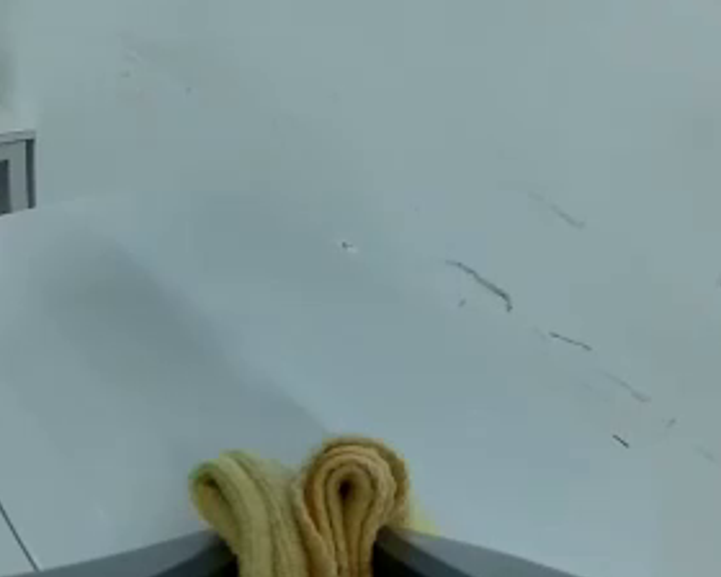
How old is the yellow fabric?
Can't tell from the photo.
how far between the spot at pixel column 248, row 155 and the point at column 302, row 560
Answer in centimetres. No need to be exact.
51 cm
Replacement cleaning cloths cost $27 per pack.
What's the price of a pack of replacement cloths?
A pack costs $27.
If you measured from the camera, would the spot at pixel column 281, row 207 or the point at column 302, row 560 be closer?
The point at column 302, row 560
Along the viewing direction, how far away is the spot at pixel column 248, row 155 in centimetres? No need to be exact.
51 cm
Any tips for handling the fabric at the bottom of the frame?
Keep a firm, even grip on the folds so it doesn't slip out.
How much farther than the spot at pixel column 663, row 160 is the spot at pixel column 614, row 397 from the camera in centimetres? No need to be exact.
6 cm
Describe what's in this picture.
A folded yellow cloth sits at the bottom edge between dark gripper fingers, in front of a pale, smooth surface with some dark scuff marks.
